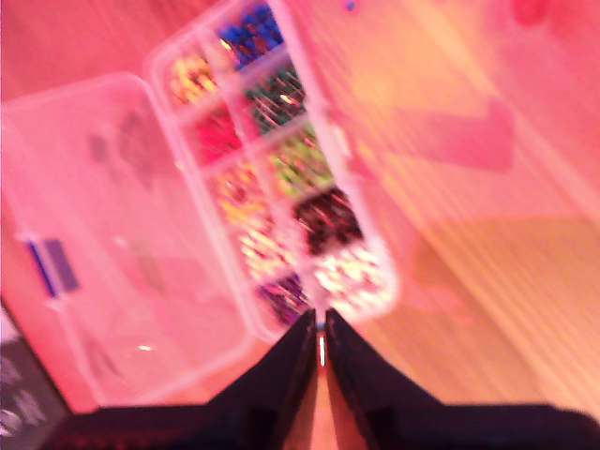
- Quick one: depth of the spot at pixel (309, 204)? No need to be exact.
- I'd estimate 0.17 metres.
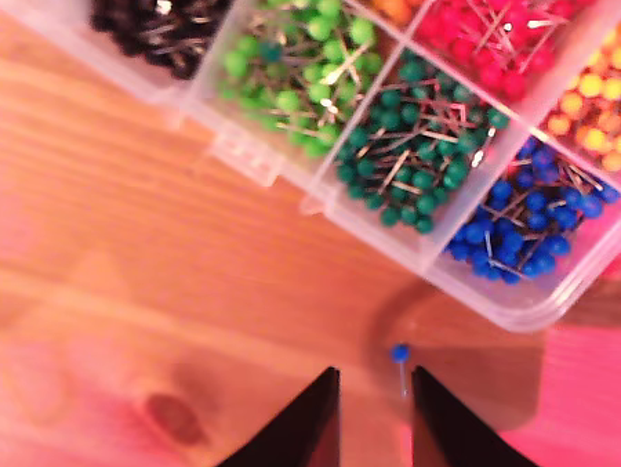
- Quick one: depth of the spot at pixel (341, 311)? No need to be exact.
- I'd estimate 0.14 metres.
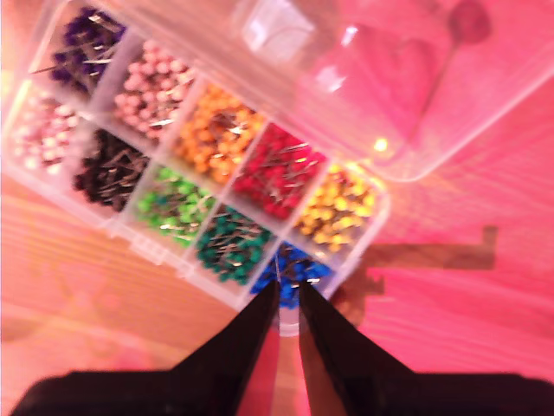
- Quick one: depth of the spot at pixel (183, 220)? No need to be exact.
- I'd estimate 0.14 metres.
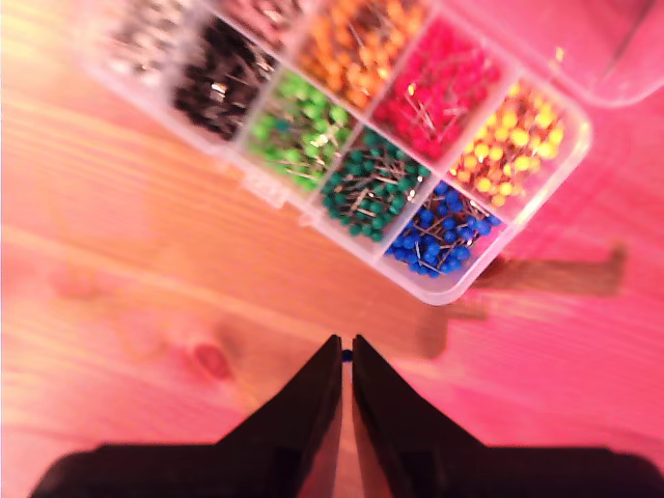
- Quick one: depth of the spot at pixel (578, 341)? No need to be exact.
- I'd estimate 0.15 metres.
